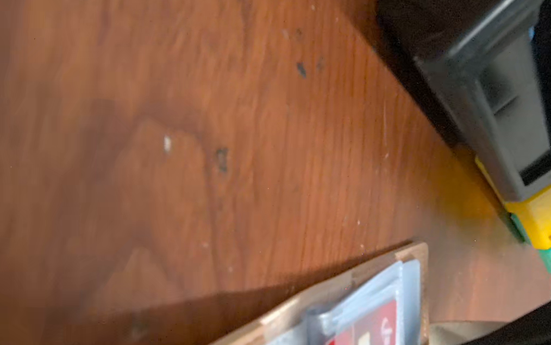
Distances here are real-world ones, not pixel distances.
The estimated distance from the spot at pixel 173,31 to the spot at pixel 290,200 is 4.4 cm.
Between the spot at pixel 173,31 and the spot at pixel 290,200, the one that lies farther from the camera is the spot at pixel 290,200.
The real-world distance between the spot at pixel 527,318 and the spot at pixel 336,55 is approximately 11.7 cm.
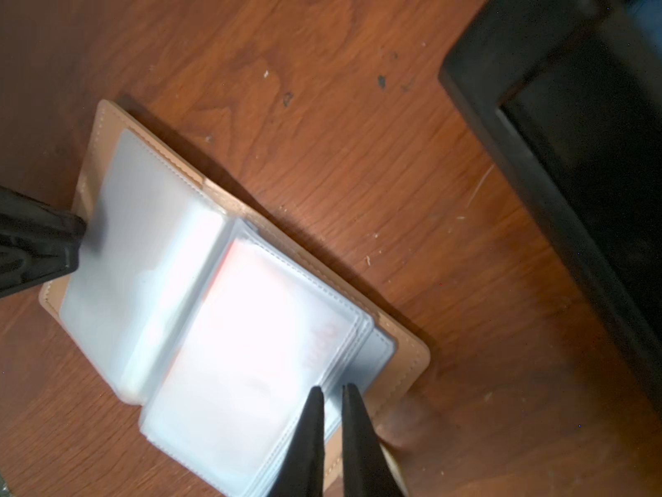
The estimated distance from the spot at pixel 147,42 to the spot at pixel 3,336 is 17.4 cm.
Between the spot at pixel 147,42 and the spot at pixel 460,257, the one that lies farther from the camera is the spot at pixel 147,42.
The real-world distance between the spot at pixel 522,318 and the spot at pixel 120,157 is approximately 16.6 cm.
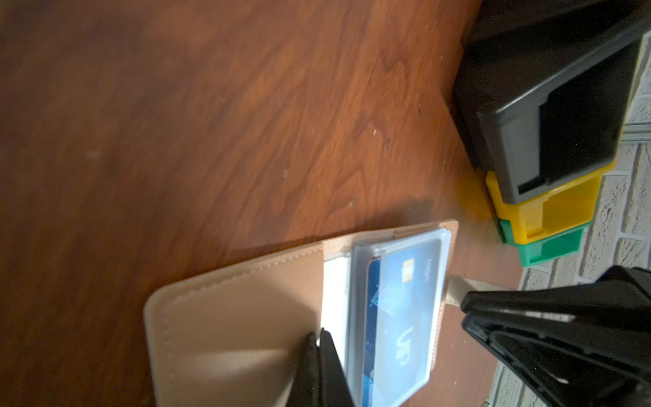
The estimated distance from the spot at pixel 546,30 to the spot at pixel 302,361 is 19.1 cm.
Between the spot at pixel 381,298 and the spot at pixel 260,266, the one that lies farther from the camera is the spot at pixel 381,298.
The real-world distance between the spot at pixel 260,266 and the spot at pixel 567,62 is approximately 16.2 cm.
